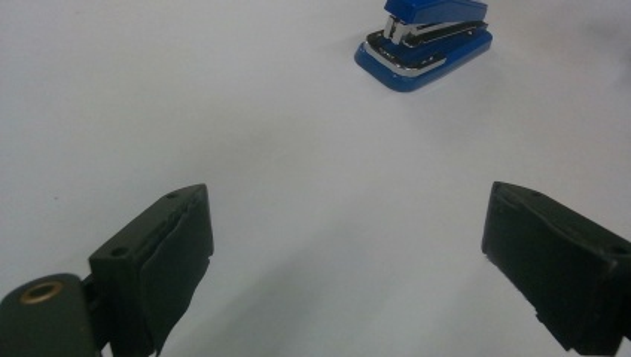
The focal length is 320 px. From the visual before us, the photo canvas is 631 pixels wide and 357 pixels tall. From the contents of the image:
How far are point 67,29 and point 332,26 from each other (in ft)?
0.666

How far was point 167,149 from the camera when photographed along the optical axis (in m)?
0.181

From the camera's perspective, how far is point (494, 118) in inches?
9.26

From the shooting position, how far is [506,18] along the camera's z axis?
33.7 cm

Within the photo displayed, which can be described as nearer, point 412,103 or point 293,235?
point 293,235

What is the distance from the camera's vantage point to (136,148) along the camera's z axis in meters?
0.179

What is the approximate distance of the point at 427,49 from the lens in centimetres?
24.9

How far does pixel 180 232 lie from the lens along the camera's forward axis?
78 millimetres

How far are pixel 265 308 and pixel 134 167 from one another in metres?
0.103

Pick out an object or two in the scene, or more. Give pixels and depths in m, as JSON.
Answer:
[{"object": "stapler", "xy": [423, 36], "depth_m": 0.240}]

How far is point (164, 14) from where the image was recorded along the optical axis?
0.259 meters

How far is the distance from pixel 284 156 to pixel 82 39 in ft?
0.579

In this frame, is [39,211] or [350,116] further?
[350,116]

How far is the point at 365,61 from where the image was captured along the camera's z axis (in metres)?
0.248

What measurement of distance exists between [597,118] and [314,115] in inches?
8.88

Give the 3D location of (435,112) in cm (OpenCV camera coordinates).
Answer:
(8.5, -4.8, 23.0)

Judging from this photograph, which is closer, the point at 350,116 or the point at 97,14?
the point at 350,116

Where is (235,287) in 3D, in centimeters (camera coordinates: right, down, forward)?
(-3.5, 4.8, 14.2)
